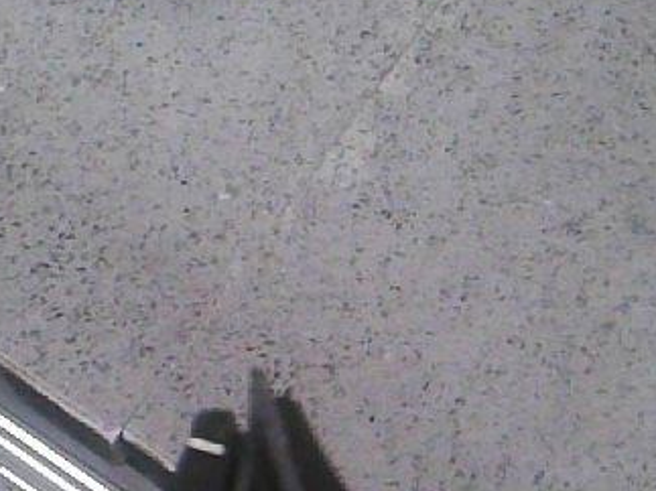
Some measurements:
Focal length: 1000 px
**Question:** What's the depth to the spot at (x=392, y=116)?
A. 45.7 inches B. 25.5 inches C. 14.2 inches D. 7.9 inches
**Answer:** C

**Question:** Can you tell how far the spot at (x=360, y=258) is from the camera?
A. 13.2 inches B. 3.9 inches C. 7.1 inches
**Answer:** A

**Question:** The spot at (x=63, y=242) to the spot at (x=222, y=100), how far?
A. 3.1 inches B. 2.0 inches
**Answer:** A

